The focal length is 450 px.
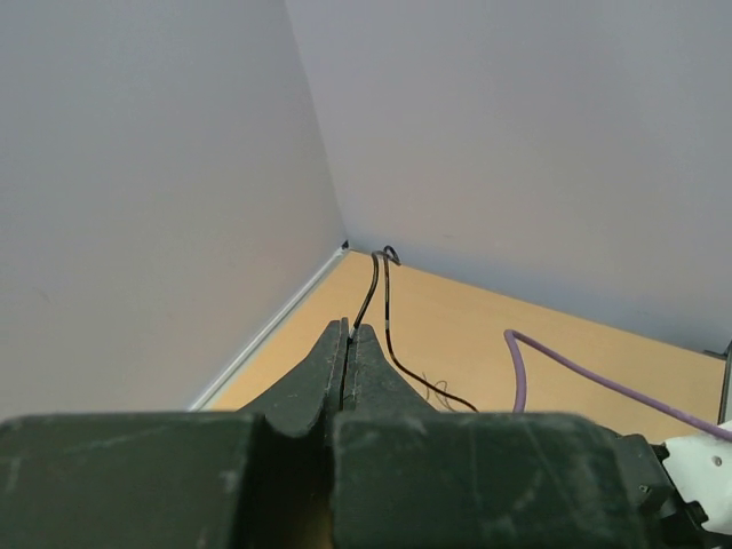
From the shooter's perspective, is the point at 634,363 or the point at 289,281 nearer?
the point at 634,363

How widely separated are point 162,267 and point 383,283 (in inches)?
16.79

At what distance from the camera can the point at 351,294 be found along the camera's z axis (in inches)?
35.95

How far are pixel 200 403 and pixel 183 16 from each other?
0.595m

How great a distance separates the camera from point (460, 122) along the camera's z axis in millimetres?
698

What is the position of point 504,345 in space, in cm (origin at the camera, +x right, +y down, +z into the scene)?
(23.2, 11.1, 76.5)

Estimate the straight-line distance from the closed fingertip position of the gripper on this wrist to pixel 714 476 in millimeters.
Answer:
319

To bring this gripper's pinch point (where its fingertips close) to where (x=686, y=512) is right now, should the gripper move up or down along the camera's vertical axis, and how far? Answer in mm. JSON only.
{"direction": "down", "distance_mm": 145}

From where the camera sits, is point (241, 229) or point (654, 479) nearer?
point (654, 479)

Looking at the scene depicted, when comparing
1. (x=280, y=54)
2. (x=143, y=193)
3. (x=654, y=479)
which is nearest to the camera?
(x=654, y=479)

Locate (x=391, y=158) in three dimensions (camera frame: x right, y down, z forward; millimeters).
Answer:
(41, -224, 820)

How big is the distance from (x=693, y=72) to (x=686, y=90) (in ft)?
0.065

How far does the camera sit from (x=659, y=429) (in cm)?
62.3

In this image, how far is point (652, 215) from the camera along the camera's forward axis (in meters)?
0.626

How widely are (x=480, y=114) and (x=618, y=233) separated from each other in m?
0.274

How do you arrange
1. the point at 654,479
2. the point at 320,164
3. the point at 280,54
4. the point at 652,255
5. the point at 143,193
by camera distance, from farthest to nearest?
the point at 320,164, the point at 280,54, the point at 652,255, the point at 143,193, the point at 654,479

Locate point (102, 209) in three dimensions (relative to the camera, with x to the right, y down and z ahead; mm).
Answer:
(-336, -89, 558)

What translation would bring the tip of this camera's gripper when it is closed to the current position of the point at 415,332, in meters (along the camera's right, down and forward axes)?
(0.090, 0.077, 0.667)

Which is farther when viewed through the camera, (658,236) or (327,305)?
(327,305)

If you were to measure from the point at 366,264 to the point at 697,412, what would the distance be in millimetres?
625

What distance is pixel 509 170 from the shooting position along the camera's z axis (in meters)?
0.705

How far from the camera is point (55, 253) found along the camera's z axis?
527 mm

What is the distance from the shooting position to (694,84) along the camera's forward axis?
0.503m

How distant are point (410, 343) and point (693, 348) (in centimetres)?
46.8

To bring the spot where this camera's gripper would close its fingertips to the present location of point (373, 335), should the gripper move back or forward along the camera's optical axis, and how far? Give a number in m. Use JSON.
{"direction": "back", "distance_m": 0.023}

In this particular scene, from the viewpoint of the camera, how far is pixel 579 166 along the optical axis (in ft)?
2.096

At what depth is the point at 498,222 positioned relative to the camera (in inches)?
30.81
